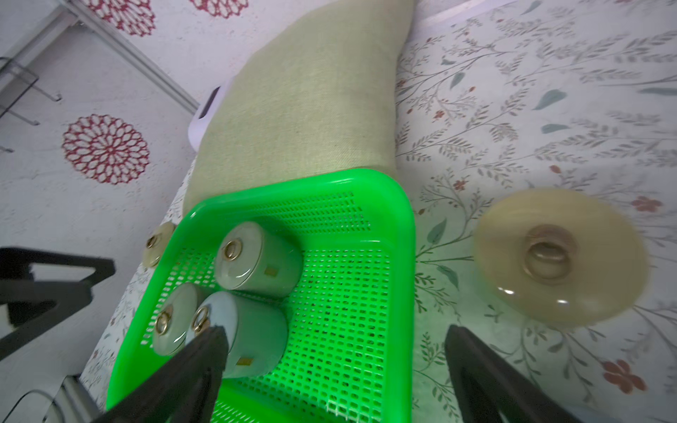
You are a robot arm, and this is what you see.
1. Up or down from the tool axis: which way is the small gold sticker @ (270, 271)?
The gripper should go down.
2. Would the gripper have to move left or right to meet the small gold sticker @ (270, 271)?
The answer is left.
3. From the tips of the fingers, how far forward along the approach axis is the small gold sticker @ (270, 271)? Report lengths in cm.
Around 16.1 cm forward.
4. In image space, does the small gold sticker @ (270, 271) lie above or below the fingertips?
In the photo, the small gold sticker @ (270, 271) is above the fingertips.
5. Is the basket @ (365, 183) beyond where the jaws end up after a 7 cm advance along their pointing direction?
Yes.
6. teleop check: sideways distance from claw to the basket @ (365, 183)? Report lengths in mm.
Close to 27 mm right.
